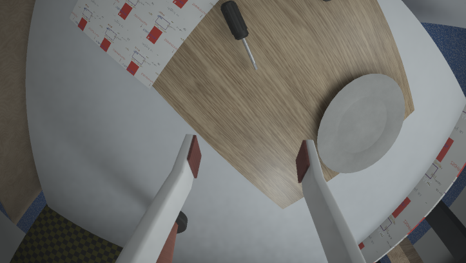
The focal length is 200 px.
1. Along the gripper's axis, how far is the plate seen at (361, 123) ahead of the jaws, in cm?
17.0
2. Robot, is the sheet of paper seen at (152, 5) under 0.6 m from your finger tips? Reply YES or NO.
YES
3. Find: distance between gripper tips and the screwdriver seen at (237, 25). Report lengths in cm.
18.4
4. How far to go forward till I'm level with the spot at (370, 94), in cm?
18.9
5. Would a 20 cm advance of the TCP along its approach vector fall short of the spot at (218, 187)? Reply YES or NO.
NO
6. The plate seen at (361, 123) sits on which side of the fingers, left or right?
right
